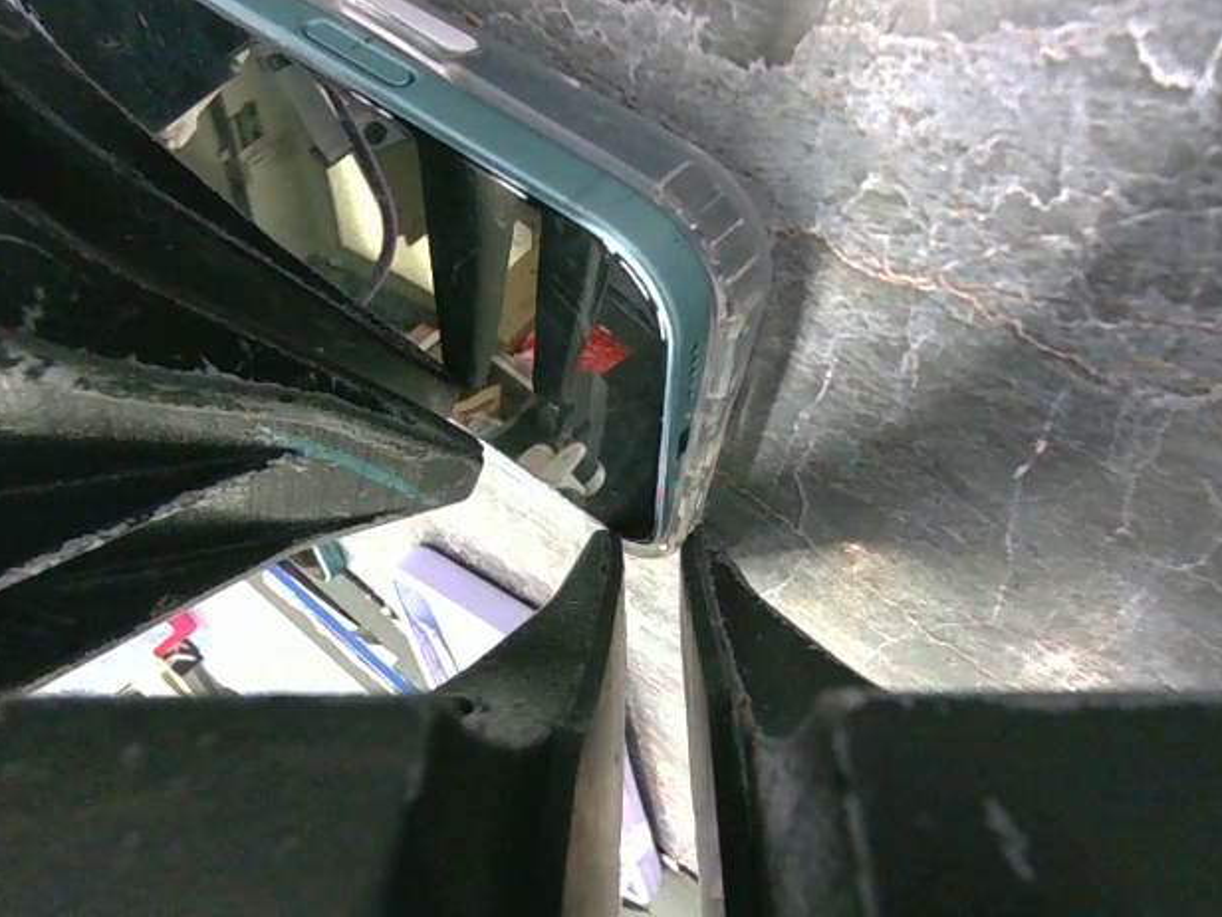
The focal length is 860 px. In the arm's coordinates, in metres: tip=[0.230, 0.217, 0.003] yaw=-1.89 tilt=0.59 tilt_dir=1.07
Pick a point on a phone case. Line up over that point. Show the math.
Phone case: at (558, 141)
Going straight down, the gripper lands at: (673, 523)
Offset right in the picture ~ -0.007 m
Offset up in the picture ~ 0.073 m
Picture right, in the arm's axes = (cos(yaw), sin(yaw)) = (cos(-1.89), sin(-1.89)) = (-0.314, -0.949)
Picture up, in the arm's axes = (-sin(yaw), cos(yaw)) = (0.949, -0.314)
Move = offset right * picture right + offset up * picture up = -0.007 * (-0.314, -0.949) + 0.073 * (0.949, -0.314) = (0.071, -0.016) m
Goal = tip + move = (0.230, 0.217) + (0.071, -0.016) = (0.301, 0.201) m
Distance to move = sqrt(0.071**2 + (-0.016)**2) = 0.073 m
Lined up before moving (within 0.02 m)? 0.073 >= 0.02, so no
